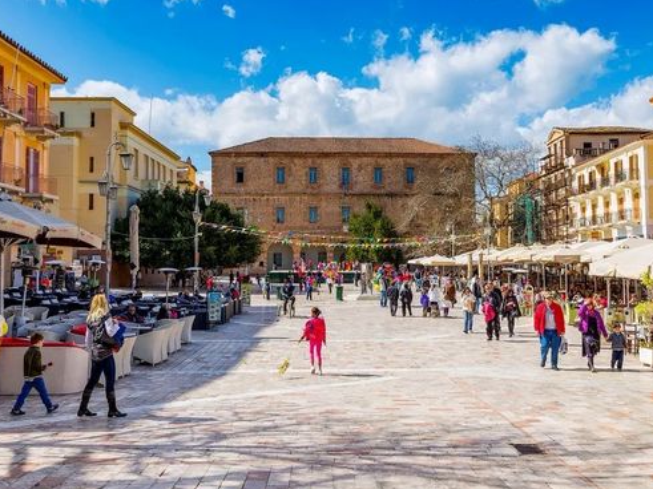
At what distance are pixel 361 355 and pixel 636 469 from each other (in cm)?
906

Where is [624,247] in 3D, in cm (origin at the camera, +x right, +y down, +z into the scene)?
(832, 9, 1913)

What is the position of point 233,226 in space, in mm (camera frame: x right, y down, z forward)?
(-6126, -1190, 47430)

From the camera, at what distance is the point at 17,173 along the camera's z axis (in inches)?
1152

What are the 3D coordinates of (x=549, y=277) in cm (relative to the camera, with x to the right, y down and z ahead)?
(1239, 181, 3828)

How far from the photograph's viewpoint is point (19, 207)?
13.3 meters

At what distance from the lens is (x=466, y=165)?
46993 millimetres

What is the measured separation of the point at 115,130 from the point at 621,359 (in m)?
38.9

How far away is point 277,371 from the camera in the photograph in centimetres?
1247

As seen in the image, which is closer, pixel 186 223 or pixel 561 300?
pixel 561 300

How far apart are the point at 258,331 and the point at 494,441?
44.9ft

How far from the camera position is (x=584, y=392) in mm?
9910

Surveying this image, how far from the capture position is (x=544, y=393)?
386 inches

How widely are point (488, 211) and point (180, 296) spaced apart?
865 inches

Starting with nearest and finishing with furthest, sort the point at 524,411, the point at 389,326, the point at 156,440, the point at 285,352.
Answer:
the point at 156,440, the point at 524,411, the point at 285,352, the point at 389,326

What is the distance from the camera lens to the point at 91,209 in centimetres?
4562

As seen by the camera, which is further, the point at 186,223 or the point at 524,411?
the point at 186,223

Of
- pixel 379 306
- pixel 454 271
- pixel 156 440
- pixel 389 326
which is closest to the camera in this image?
pixel 156 440

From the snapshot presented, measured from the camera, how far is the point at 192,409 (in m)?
8.93

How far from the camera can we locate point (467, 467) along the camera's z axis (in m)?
5.99

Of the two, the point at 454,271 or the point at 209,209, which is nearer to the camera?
the point at 209,209

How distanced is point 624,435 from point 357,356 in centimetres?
774

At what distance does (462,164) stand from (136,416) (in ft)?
148
